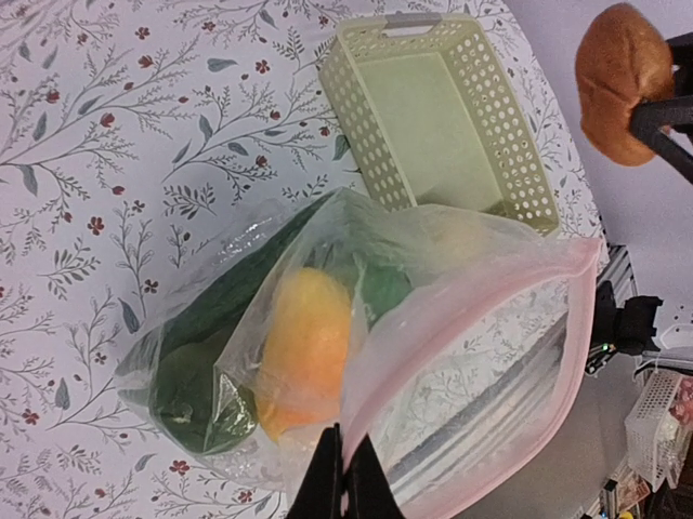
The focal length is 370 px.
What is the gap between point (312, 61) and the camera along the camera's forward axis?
0.378 metres

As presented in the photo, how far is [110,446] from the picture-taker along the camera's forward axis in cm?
27.9

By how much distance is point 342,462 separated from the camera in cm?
7.6

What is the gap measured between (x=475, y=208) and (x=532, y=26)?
42.8 cm

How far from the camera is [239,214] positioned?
0.343 m

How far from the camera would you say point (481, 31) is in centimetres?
37.5

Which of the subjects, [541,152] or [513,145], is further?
[541,152]

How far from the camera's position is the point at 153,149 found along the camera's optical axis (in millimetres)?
313

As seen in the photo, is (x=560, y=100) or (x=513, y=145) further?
(x=560, y=100)

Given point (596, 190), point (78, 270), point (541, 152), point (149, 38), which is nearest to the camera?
point (78, 270)

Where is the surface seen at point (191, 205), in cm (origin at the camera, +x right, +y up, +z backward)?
(-14.3, 4.6, -32.6)

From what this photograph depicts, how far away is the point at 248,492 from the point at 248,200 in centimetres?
30.4

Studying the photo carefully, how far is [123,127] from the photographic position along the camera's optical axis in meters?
0.302

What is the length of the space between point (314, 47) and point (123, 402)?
0.428 m

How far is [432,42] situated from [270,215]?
0.988 feet

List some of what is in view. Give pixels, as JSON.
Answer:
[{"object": "zipper", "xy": [588, 292]}]

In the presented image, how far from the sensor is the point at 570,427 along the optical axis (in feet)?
1.714

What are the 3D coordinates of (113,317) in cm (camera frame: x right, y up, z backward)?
(-21.1, -5.7, -29.2)
